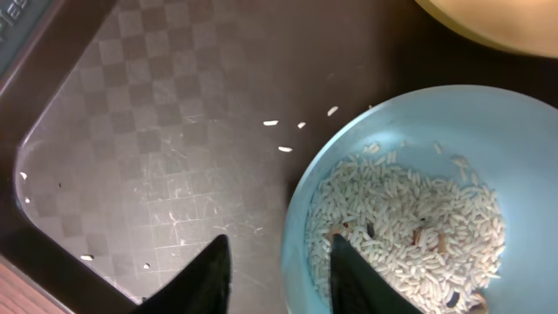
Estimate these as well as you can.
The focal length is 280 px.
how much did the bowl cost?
i can't tell what it cost from a photo.

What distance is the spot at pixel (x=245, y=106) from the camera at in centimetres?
Around 14.4 centimeters

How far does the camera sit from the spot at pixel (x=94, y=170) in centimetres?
Around 14.9 centimeters

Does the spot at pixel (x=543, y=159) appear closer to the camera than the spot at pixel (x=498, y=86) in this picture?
Yes

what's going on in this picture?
a dark gripper is held over a light blue bowl of white, rice-like grains with a few darker bits mixed in, sitting on a dark brown surface with a few stray grains on it.

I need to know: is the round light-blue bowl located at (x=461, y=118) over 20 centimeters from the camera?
No

